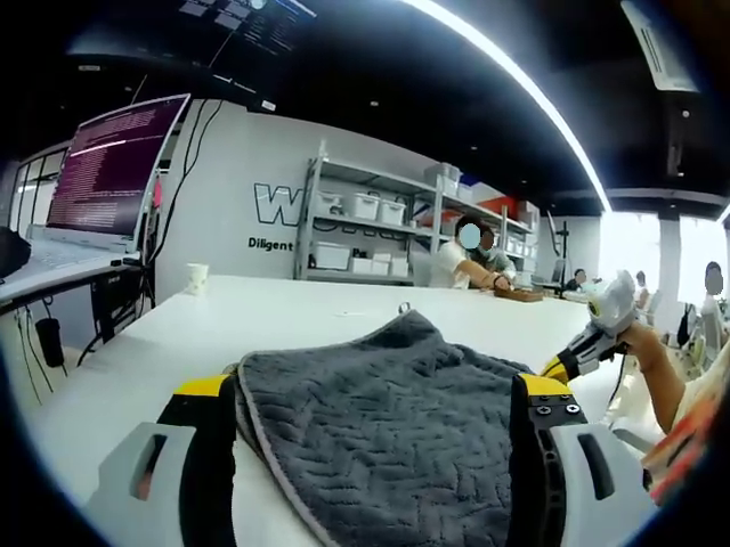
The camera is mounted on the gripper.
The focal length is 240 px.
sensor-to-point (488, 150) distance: 2979 millimetres
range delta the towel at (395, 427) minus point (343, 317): -393 millimetres
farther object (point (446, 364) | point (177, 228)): point (177, 228)
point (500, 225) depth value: 3943 millimetres
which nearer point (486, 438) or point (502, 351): point (486, 438)
